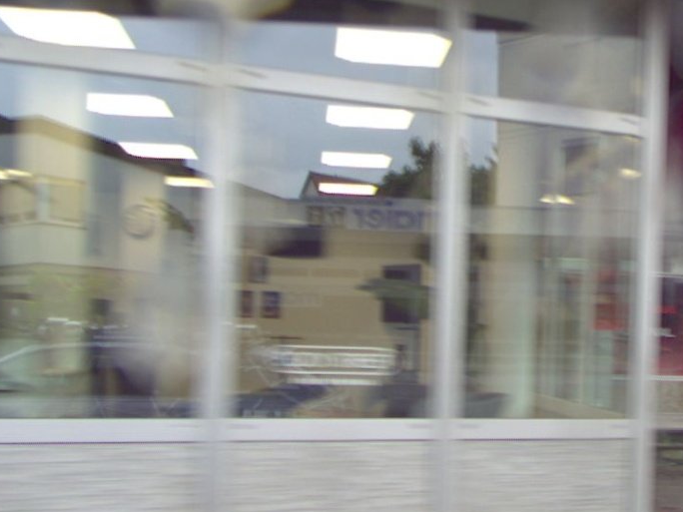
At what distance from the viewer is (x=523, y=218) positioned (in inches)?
266

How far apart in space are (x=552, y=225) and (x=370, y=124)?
9.14ft

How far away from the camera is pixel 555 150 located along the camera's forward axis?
22.6 feet

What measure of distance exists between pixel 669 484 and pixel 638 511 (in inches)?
74.6

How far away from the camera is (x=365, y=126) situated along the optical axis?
450 centimetres

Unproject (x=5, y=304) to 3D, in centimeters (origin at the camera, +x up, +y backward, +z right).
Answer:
(-32, -648, -211)

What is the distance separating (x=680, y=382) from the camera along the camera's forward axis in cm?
1521

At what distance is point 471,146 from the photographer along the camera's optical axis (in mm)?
4700

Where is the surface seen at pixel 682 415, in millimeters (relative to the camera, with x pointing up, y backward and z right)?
(-2307, -14450, 5152)

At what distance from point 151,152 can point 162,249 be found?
103 centimetres

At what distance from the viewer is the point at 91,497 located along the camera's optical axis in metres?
4.14

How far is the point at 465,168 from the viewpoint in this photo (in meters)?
4.70

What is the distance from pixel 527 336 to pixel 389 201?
20.7 ft

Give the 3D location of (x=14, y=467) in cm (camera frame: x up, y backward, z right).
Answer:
(-84, -410, -133)

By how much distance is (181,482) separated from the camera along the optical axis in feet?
14.0

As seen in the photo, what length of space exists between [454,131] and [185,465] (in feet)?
6.33

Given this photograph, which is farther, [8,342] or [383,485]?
[8,342]

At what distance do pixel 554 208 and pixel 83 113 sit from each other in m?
3.19

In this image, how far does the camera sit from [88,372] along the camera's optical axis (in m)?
6.73
